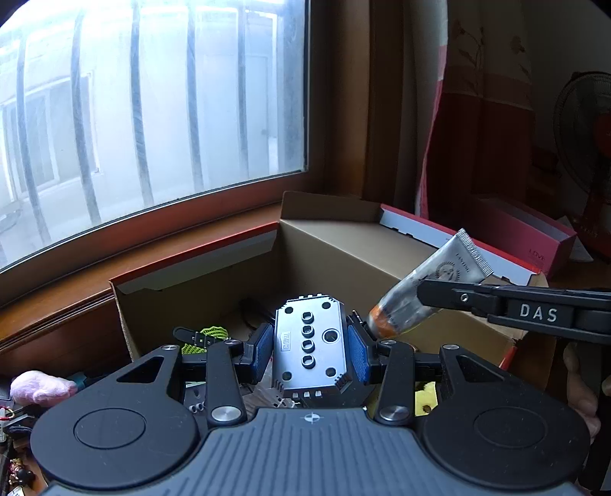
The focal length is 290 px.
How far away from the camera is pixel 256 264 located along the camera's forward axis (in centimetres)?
38.9

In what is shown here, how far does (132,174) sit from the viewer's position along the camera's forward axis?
450mm

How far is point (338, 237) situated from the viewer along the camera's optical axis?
36.2 centimetres

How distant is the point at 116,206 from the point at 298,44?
0.474 m

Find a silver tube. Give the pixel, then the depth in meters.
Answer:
(408, 297), 0.193 meters

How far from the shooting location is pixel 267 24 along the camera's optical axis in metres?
0.473

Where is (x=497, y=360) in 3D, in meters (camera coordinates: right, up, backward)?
(0.161, -0.087, -0.200)

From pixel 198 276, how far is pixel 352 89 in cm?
42.9

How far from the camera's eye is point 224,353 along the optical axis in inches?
3.65

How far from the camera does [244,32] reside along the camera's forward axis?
0.458 metres

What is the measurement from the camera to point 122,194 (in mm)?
450

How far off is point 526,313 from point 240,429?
0.128 metres

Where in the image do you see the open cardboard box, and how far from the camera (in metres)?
(344, 244), 0.341 metres

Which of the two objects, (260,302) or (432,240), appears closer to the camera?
(260,302)

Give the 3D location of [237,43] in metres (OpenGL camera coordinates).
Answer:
(-0.158, 0.461, -0.463)

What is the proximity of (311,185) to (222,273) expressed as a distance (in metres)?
0.304

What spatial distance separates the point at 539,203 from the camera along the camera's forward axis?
2.145ft

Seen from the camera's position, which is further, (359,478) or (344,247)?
(344,247)

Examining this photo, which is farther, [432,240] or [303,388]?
[432,240]

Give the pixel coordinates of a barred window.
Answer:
(153, 99)

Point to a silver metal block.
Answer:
[311,345]
